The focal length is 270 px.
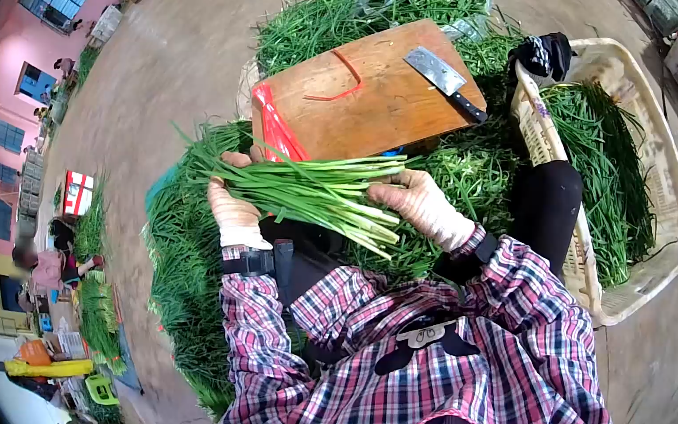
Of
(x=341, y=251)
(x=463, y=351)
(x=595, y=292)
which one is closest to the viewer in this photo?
(x=463, y=351)

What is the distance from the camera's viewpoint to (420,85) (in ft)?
1.924

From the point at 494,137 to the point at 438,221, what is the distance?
1.821ft

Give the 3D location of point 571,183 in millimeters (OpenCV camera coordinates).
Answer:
(360, -34, 307)

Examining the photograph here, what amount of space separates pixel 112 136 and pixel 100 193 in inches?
18.54

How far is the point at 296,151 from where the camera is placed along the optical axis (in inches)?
25.68

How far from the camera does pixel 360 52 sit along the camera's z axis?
65.6 cm

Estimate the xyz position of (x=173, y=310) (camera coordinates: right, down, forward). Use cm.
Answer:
(-64.6, 39.8, 87.3)

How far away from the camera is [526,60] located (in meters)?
0.426

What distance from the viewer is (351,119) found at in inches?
24.52

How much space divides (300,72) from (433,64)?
0.373 meters

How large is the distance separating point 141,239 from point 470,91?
1674 millimetres

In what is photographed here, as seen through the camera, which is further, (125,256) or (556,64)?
(125,256)

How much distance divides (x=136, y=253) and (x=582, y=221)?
74.53 inches

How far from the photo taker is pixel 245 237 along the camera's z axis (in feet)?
1.181

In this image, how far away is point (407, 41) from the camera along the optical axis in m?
0.613

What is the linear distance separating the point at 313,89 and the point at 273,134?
0.537 ft

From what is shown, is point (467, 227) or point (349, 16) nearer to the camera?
point (467, 227)

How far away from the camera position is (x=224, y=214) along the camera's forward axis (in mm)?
360

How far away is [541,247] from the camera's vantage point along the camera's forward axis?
1.087 feet

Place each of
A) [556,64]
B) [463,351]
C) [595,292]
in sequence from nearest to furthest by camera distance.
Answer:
[463,351], [595,292], [556,64]

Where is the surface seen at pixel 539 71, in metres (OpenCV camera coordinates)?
(0.447, -0.304, 0.423)

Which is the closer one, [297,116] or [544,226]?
[544,226]
